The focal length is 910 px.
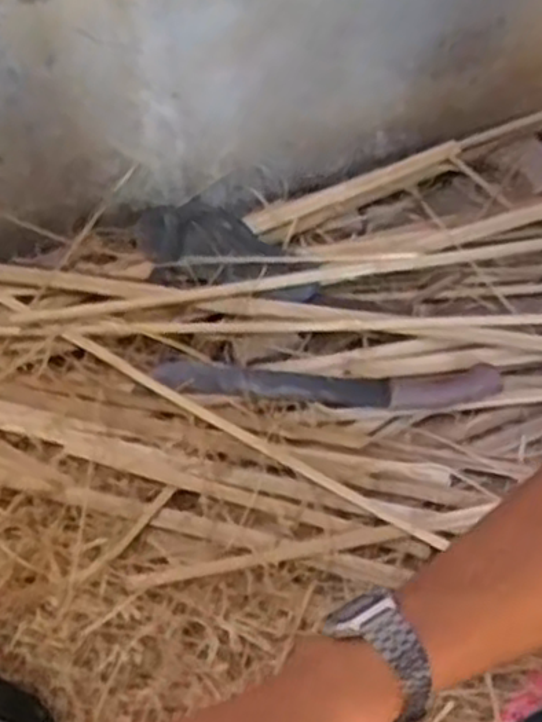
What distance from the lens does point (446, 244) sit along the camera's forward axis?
3.743ft

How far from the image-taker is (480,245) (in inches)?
45.24

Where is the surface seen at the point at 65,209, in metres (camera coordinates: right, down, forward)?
(-0.265, -0.195, 1.162)

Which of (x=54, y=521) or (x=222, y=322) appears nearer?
(x=54, y=521)

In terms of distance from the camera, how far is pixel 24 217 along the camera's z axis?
1136 mm

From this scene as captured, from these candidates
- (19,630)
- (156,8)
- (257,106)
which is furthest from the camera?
(257,106)

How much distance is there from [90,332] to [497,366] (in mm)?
474

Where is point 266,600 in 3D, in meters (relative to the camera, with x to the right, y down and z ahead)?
(-0.005, 0.232, 0.898)

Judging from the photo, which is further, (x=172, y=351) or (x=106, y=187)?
(x=106, y=187)

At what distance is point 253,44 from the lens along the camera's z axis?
108.9 cm

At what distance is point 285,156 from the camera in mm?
1262

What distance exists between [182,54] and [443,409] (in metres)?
0.519

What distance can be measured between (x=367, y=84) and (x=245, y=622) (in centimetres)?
70.2

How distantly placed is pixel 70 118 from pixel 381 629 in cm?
84.0

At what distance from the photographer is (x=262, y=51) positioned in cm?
110.1

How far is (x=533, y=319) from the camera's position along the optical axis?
3.467 feet

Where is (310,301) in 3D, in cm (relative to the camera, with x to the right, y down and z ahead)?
(4.8, -7.3, 110.6)

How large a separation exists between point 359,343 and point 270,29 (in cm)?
39.7

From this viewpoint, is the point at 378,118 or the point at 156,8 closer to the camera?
the point at 156,8

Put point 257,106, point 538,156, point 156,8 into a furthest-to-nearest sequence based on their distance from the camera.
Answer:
1. point 538,156
2. point 257,106
3. point 156,8

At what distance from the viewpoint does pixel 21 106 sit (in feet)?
3.431

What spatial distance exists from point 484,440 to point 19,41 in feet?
2.236

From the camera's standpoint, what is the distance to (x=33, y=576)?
2.992 feet
